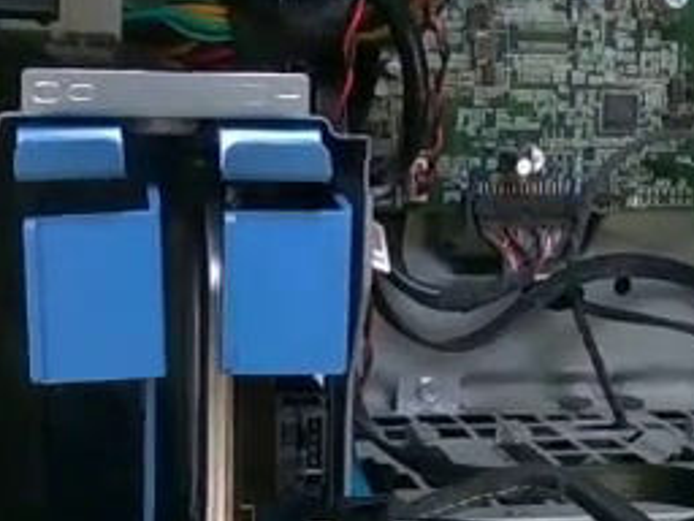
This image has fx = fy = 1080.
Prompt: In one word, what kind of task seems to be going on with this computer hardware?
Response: Maintenance

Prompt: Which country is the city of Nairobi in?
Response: Kenya

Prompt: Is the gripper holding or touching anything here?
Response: No gripper can be seen in the photo, so nothing is visibly being held or touched.

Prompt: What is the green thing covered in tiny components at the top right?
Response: It is a circuit board.

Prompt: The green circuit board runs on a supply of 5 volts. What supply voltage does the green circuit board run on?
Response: 5 volts

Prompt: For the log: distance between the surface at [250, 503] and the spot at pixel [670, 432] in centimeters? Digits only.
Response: 17.7

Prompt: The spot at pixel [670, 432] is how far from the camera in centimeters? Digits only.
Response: 31.9

